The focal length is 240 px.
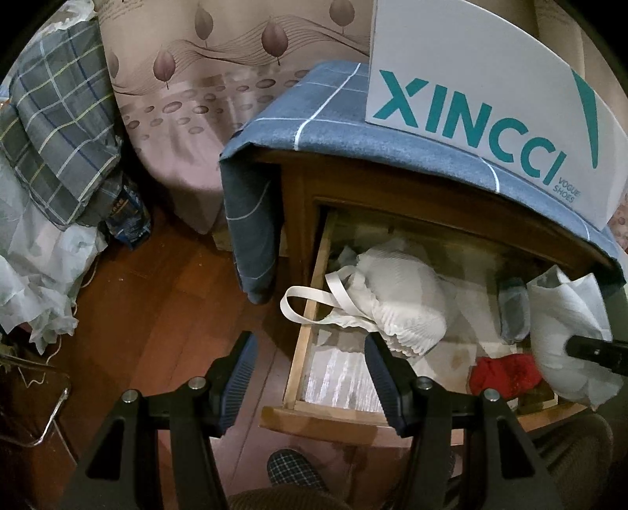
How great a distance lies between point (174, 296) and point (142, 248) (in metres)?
0.26

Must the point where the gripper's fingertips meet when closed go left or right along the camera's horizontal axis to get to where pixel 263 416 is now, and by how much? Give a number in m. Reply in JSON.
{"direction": "left", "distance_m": 0.029}

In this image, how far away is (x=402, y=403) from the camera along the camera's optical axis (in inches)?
2.56

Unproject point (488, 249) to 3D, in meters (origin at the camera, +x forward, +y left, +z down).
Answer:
(0.354, -0.326, -0.036)

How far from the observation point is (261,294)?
1.219 ft

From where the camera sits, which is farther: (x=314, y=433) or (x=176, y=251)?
(x=176, y=251)

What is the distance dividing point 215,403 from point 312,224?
21.6 centimetres

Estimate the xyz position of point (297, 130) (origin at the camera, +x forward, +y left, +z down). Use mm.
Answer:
(125, 7, -82)

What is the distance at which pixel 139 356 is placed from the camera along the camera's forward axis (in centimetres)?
49.3

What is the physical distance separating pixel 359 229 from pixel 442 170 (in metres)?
0.26

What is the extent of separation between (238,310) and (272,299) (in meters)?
0.09

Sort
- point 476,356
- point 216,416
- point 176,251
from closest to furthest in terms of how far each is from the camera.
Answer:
point 216,416 → point 476,356 → point 176,251

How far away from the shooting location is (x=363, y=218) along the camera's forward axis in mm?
370

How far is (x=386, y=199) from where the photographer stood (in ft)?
0.66

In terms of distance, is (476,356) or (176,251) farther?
(176,251)

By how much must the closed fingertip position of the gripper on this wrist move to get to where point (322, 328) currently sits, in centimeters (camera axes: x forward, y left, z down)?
(16.1, -1.5, 3.7)

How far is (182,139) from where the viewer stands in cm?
45.3

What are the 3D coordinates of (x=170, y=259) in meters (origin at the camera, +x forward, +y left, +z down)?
(0.647, 0.424, -0.032)

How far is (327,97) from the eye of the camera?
0.18 metres

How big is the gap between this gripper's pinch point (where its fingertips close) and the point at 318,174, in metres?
0.13

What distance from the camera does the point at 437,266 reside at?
1.121ft

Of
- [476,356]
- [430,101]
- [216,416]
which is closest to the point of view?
[216,416]

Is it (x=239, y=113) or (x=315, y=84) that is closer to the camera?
(x=315, y=84)

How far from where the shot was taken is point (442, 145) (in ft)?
0.42

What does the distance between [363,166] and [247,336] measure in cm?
15.0

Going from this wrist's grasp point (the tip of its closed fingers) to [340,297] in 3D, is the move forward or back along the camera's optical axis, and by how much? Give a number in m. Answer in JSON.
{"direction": "forward", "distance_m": 0.089}

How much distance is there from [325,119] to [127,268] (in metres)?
0.80
